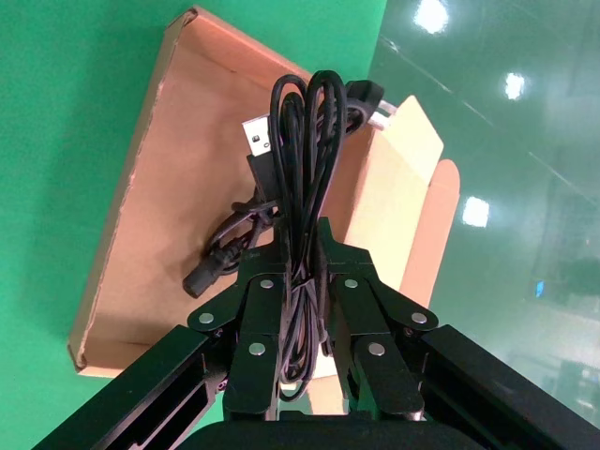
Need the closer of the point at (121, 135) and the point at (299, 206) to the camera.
point at (299, 206)
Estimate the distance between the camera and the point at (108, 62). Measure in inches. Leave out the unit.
10.9
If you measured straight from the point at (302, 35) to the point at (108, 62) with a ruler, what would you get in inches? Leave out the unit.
6.9
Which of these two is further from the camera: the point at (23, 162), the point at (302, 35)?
point at (302, 35)
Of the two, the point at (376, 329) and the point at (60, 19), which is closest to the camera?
point at (376, 329)
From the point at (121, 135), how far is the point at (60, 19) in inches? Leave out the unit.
3.2
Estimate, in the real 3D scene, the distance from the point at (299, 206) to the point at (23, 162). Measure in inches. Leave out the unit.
8.3
